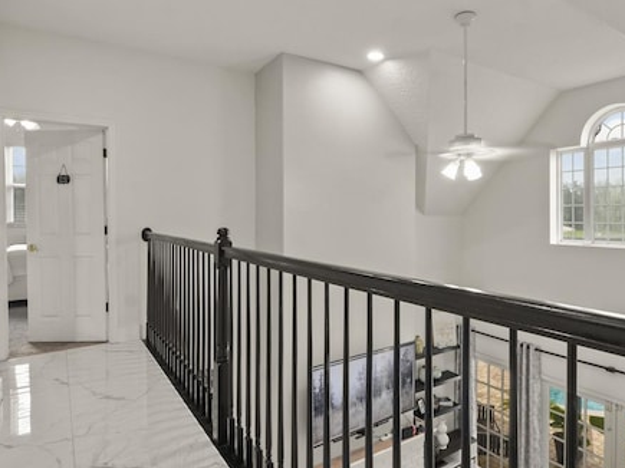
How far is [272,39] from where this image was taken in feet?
13.3

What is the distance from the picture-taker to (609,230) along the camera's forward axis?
16.8 feet

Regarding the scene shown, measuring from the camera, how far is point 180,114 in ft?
14.8

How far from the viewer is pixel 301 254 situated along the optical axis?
458 centimetres

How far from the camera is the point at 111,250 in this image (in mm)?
4162

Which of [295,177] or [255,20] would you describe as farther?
[295,177]

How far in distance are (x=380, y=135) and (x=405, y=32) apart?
1402mm

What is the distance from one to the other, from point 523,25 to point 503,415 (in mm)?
5614

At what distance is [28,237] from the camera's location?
4202mm

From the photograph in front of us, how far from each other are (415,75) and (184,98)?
2.30 metres

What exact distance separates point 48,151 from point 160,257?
162 centimetres

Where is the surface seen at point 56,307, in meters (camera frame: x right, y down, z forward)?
(-2.23, 0.64, 4.18)

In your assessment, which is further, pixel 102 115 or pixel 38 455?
pixel 102 115

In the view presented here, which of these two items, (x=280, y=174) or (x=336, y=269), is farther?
(x=280, y=174)

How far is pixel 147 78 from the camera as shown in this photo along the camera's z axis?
4350 mm

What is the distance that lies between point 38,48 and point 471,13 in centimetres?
354

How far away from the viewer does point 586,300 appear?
513 centimetres

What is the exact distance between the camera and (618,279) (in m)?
4.86

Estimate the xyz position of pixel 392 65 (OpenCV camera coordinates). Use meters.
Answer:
(0.83, -1.73, 4.56)

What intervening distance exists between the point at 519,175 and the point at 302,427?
4151 mm

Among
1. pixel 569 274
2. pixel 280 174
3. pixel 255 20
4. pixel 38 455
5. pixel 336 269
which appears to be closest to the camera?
pixel 336 269

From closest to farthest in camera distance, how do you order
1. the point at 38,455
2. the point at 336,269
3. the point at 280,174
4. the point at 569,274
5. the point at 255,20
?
the point at 336,269 < the point at 38,455 < the point at 255,20 < the point at 280,174 < the point at 569,274

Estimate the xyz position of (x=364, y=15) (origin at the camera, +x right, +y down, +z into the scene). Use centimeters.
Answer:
(42, -175, 356)
